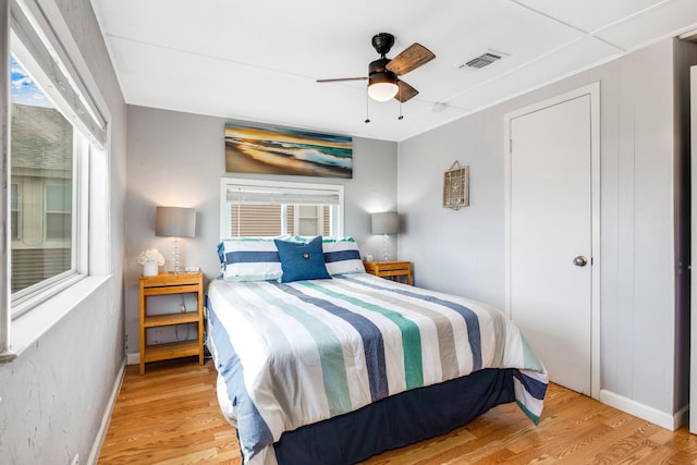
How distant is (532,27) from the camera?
2.06 m

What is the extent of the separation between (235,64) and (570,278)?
291 cm

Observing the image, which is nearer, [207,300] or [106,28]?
[106,28]

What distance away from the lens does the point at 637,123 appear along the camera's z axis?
2270mm

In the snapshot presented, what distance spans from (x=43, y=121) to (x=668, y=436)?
140 inches

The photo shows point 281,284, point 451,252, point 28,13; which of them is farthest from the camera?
point 451,252

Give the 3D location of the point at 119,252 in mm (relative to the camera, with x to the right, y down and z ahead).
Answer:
(-1793, 153, 2746)

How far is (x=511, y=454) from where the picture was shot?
186 cm

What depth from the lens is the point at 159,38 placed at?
2166mm

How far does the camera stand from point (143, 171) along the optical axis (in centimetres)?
326

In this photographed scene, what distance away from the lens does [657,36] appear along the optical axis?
214cm

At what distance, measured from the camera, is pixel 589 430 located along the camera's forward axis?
2096 mm

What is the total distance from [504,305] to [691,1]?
2314 mm

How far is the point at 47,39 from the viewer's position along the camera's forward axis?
1156mm

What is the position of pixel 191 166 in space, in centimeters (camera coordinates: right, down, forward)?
(-155, -65, 346)

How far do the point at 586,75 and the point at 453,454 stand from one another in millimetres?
2679

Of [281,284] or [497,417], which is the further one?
[281,284]

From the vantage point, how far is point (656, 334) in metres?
2.19

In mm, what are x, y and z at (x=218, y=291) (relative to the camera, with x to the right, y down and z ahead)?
(-1044, 472, 2816)

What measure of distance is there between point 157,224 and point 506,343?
9.56ft

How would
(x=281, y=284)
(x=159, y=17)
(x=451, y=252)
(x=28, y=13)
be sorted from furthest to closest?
(x=451, y=252) → (x=281, y=284) → (x=159, y=17) → (x=28, y=13)

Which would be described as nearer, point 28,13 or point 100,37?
point 28,13

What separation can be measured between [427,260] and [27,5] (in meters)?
3.72
